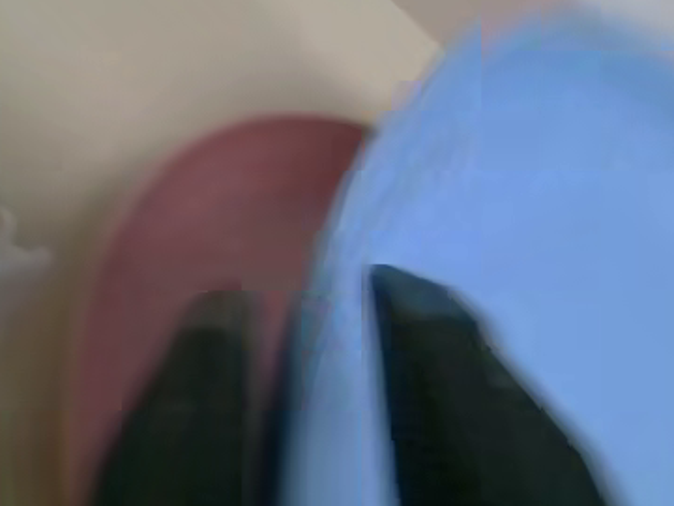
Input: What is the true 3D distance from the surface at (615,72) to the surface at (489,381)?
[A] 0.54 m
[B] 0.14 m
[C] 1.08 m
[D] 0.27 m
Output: B
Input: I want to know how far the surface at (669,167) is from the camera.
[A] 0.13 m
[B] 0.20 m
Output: B
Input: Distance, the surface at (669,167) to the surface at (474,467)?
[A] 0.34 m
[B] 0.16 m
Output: B
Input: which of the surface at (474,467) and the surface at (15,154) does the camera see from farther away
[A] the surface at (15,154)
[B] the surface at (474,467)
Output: A
